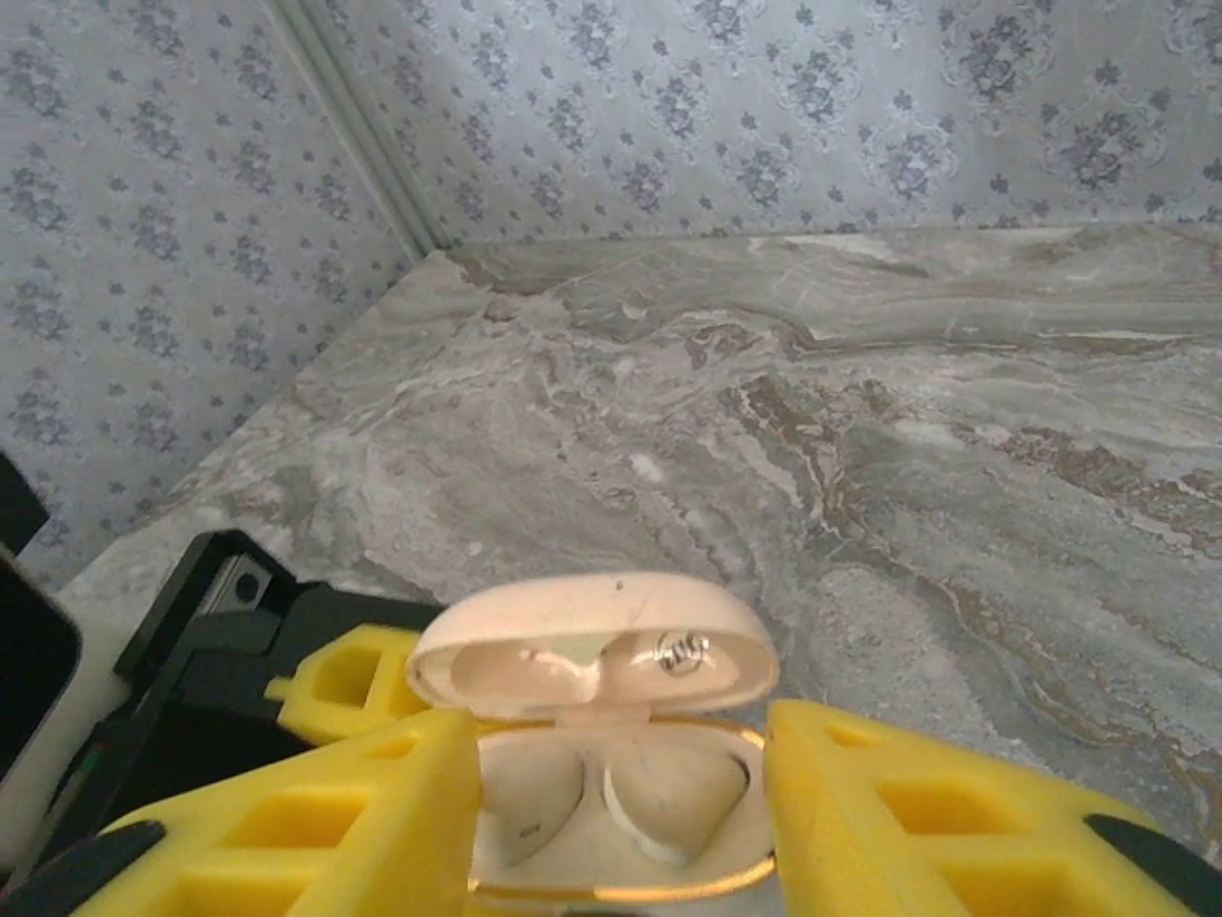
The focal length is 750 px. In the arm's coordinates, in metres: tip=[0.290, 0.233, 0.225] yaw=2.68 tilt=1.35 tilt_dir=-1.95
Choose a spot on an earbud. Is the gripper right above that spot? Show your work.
Earbud: at (531, 784)
Going straight down, the gripper lands at: (641, 769)
Offset right in the picture ≈ -0.016 m
Offset up in the picture ≈ 0.000 m
Picture right, in the arm's axes = (cos(yaw), sin(yaw)) = (cos(2.68), sin(2.68)) = (-0.895, 0.445)
Picture up, in the arm's axes = (-sin(yaw), cos(yaw)) = (-0.445, -0.895)
Move = offset right * picture right + offset up * picture up = -0.016 * (-0.895, 0.445) + 0.000 * (-0.445, -0.895) = (0.014, -0.007) m
Goal = tip + move = (0.290, 0.233) + (0.014, -0.007) = (0.304, 0.226) m
Length of the move = sqrt(0.014^2 + (-0.007)^2) = 0.016 m
Lined up (within 0.02 m)? 0.016 < 0.02, so yes
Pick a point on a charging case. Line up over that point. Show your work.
Charging case: at (596, 667)
Going straight down, the gripper lands at: (641, 769)
Offset right in the picture ≈ -0.002 m
Offset up in the picture ≈ 0.009 m
Picture right, in the arm's axes = (cos(yaw), sin(yaw)) = (cos(2.68), sin(2.68)) = (-0.895, 0.445)
Picture up, in the arm's axes = (-sin(yaw), cos(yaw)) = (-0.445, -0.895)
Move = offset right * picture right + offset up * picture up = -0.002 * (-0.895, 0.445) + 0.009 * (-0.445, -0.895) = (-0.002, -0.009) m
Goal = tip + move = (0.290, 0.233) + (-0.002, -0.009) = (0.288, 0.224) m
Length of the move = sqrt((-0.002)^2 + (-0.009)^2) = 0.009 m
Lined up to begin with (within 0.02 m)? 0.009 < 0.02, so yes
